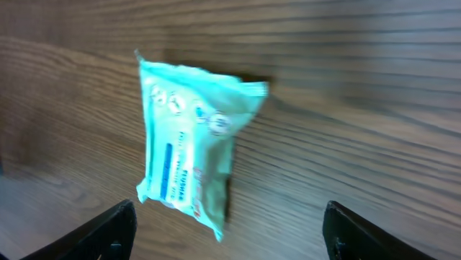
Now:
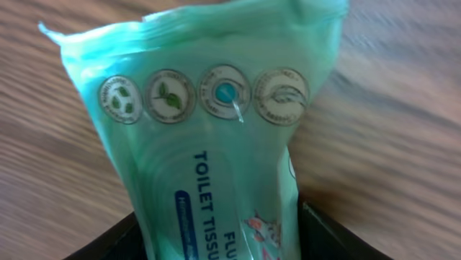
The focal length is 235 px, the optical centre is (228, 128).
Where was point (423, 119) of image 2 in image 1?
[335, 124]
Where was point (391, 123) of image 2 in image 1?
[316, 127]
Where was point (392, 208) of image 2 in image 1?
[328, 180]
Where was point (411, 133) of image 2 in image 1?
[330, 132]
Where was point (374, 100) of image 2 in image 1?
[304, 114]
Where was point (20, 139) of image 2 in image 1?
[125, 144]
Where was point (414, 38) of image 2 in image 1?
[320, 77]
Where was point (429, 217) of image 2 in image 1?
[352, 186]
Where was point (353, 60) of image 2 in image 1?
[288, 92]
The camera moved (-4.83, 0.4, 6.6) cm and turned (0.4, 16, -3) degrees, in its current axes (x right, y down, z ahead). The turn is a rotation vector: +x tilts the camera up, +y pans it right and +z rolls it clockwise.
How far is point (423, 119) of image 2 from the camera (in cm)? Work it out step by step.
Same point in image 1: (335, 124)
Lens distortion: small
Without the rotation = (335, 124) rotated by (-0.4, -16, 3) degrees = (263, 129)
Shift in x = 263 - 423 = -160 px
Pixels from centre = 263 - 228 = 35 px
Depth = (focal length · move right - pixels from centre · move ahead) / shift = (235 · (-4.83) - 35 · 6.6) / (-160) = (-1135.05 - 231) / (-160) = -1366.05 / (-160) = 8.5 cm
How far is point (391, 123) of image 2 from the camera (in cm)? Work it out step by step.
Same point in image 1: (316, 127)
Lens distortion: small
Without the rotation = (316, 127) rotated by (-0.4, -16, 3) degrees = (247, 131)
Shift in x = 247 - 391 = -144 px
Pixels from centre = 247 - 228 = 19 px
Depth = (focal length · move right - pixels from centre · move ahead) / shift = (235 · (-4.83) - 19 · 6.6) / (-144) = (-1135.05 - 125.4) / (-144) = -1260.45 / (-144) = 8.8 cm
